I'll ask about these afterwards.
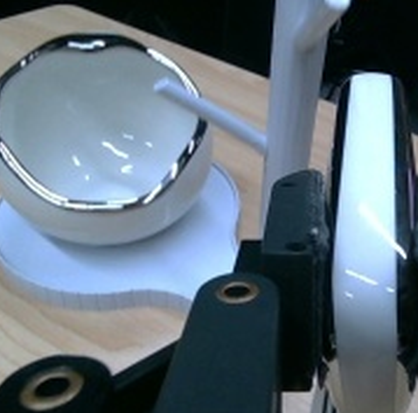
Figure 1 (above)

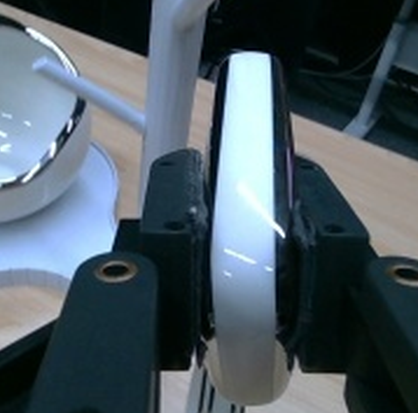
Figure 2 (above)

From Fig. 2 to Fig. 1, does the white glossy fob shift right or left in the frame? right
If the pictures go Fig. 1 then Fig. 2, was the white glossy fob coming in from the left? no
